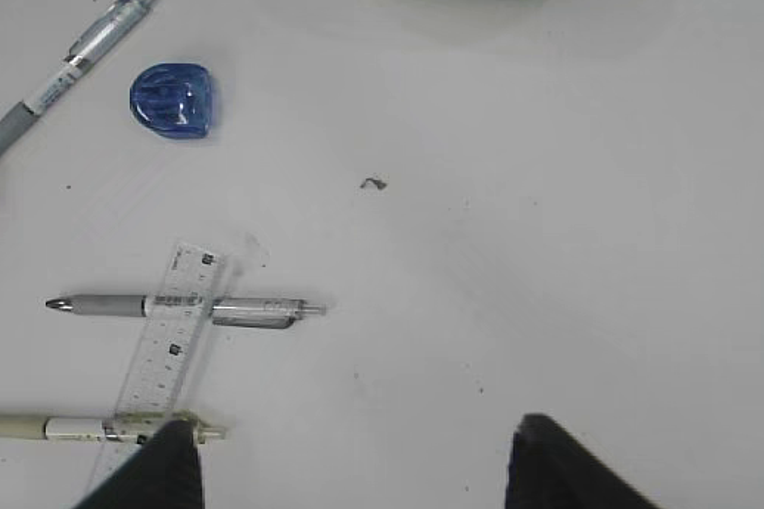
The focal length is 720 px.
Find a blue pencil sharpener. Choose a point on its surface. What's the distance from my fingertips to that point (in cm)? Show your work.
Where the fingertips would meet: at (349, 437), depth ≈ 12.1 cm
Blue pencil sharpener: at (171, 96), depth ≈ 37.6 cm
Forward = object depth - fingertip depth = 37.6 - 12.1 = 25.5 cm
Right of the fingertips ≈ -9.4 cm
Down from the fingertips ≈ -12.3 cm
Straight-line distance = sqrt(forward^2 + right^2 + down^2) = sqrt(25.5^2 + (-9.4)^2 + (-12.3)^2) = 29.8 cm
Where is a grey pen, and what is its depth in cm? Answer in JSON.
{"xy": [129, 11], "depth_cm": 38.9}
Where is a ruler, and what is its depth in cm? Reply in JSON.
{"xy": [182, 310], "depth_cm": 37.9}
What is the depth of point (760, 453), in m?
0.356
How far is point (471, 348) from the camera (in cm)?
37.3
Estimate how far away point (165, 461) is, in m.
0.101
